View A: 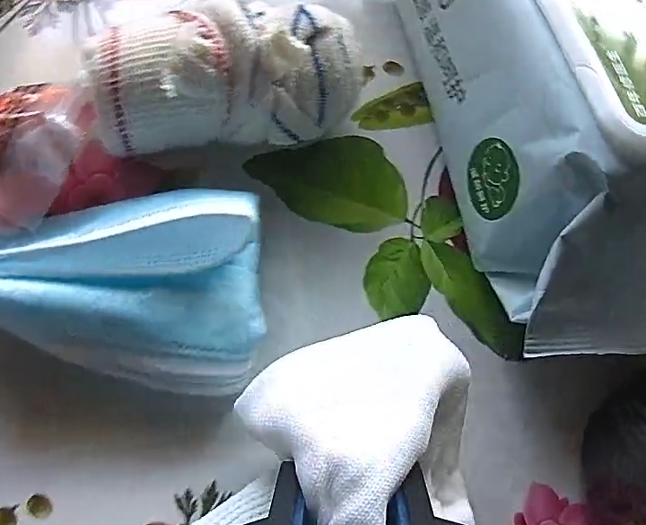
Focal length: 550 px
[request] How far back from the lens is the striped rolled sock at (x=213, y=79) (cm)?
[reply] 14.0 cm
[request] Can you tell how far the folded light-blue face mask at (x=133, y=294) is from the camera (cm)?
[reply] 12.9 cm
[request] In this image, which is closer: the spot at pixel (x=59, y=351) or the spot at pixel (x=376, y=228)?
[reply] The spot at pixel (x=59, y=351)
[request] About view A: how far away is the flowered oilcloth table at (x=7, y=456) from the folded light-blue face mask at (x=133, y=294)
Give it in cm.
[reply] 6.2 cm
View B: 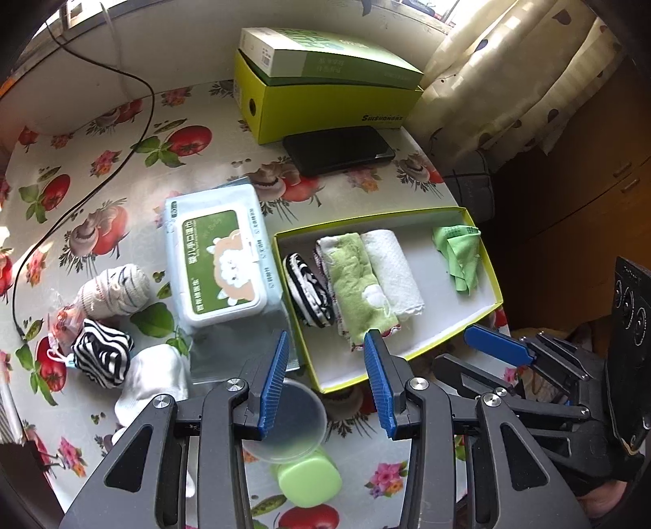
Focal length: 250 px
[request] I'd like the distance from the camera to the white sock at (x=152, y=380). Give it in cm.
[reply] 15.6 cm
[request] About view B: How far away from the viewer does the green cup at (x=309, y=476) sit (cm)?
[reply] 14.8 cm
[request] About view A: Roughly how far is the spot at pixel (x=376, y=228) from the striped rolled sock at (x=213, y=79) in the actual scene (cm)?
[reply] 6.9 cm
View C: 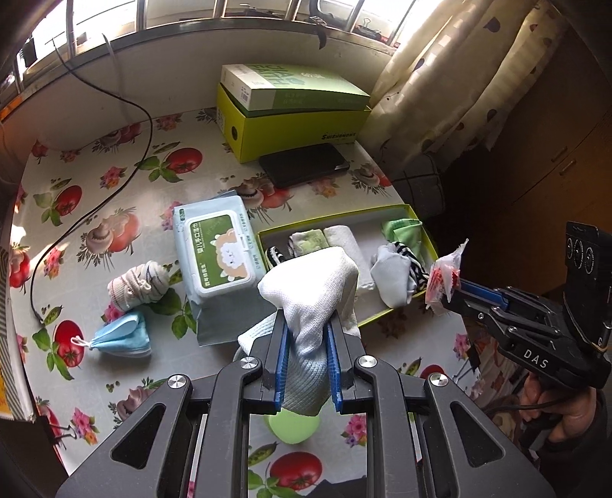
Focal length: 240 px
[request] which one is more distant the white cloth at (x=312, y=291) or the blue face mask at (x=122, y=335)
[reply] The blue face mask
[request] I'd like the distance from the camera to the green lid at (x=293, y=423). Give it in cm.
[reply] 19.0 cm
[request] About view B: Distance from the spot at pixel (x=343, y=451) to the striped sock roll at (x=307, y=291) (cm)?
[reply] 17.5 cm
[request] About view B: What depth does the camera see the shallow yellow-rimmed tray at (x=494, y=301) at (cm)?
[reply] 30.3 cm
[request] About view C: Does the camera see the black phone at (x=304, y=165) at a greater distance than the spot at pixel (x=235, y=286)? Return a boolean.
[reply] True
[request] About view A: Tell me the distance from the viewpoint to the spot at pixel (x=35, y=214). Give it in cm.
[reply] 13.9 cm
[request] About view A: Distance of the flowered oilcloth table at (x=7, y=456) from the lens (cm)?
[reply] 13.0 cm
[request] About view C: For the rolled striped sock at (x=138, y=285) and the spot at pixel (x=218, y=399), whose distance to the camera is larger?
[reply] The rolled striped sock at (x=138, y=285)
